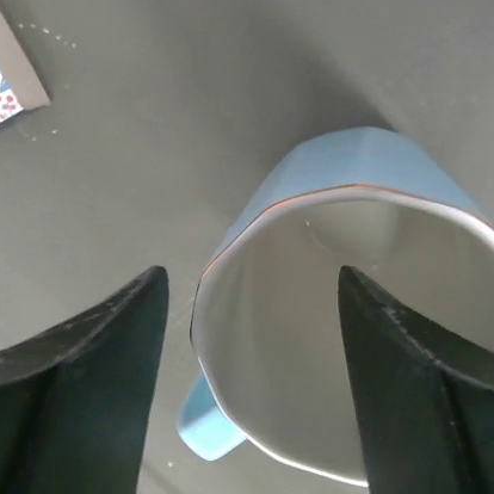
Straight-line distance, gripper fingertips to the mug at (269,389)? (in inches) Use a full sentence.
The Euclidean distance from the gripper fingertips to the mug at (269,389) is 1.4 inches.
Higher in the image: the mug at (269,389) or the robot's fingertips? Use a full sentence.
In the image, the robot's fingertips appear higher than the mug at (269,389).
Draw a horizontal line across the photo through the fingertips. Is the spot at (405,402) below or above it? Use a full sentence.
In the photo, the spot at (405,402) is below the fingertips.
